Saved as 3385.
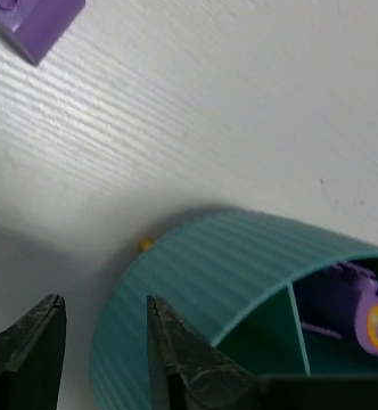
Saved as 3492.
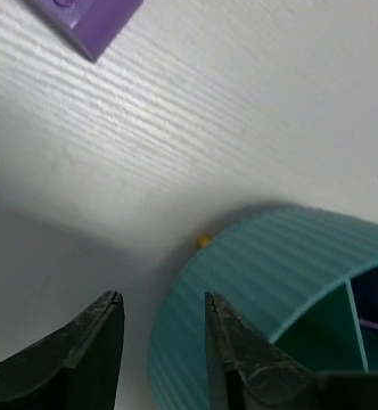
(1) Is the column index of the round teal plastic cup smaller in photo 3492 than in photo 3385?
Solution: No.
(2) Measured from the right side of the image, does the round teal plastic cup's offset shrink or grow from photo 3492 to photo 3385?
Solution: Grow.
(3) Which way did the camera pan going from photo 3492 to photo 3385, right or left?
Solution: Right.
